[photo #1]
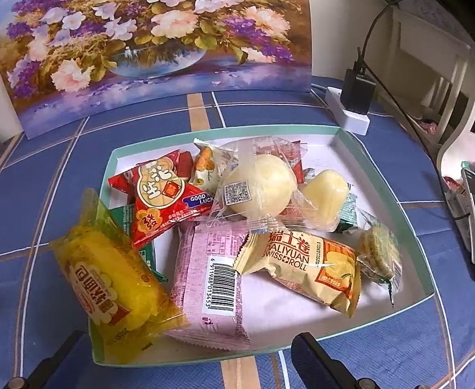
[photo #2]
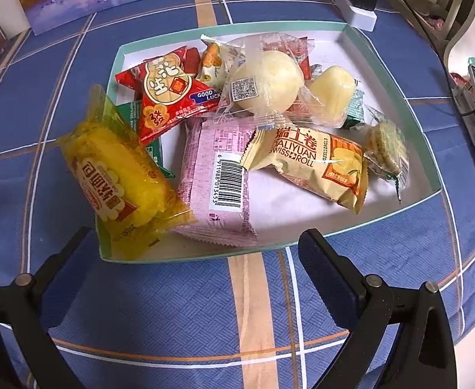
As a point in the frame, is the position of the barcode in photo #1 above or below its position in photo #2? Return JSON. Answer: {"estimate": "below"}
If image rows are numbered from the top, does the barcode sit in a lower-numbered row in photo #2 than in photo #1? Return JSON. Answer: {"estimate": "yes"}
